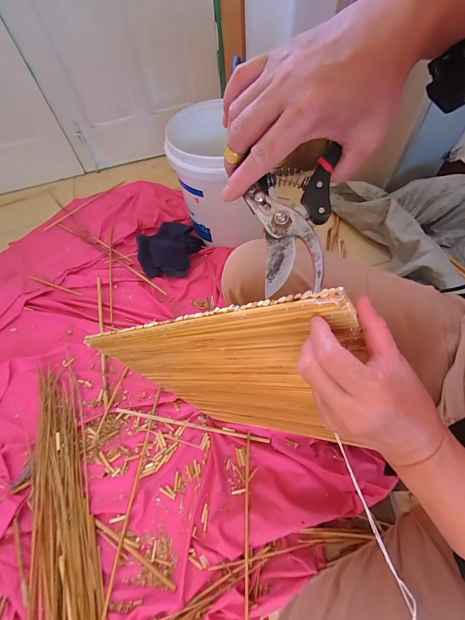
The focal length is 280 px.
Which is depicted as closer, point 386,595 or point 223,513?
point 386,595

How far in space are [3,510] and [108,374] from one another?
1.065 ft

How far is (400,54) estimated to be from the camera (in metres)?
0.181

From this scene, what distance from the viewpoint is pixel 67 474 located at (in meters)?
0.606

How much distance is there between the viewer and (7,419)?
0.690m

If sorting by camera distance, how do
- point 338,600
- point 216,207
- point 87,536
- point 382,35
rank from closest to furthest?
point 382,35
point 338,600
point 87,536
point 216,207

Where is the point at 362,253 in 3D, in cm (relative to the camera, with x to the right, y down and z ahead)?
(41.2, -18.1, 89.9)

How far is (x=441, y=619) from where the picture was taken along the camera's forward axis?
0.221 m

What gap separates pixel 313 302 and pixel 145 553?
0.617 metres

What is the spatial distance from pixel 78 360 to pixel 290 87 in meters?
0.768

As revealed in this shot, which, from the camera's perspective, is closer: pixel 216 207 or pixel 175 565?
pixel 175 565

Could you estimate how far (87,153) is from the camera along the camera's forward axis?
110.3cm

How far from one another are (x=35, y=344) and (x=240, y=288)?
0.750m

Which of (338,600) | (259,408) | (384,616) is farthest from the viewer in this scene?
(259,408)

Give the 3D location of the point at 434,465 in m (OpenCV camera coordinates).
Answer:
(0.146, 0.113, 0.204)

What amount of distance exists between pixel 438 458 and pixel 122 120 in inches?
49.99

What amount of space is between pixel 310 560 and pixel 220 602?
0.172 m

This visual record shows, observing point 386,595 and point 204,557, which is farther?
point 204,557

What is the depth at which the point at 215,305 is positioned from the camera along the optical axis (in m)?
0.815

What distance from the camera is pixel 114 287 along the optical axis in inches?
34.28

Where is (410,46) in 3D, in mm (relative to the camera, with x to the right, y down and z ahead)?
(114, -168, 180)

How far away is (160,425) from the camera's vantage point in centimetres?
65.6

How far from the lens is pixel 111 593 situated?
0.516 meters
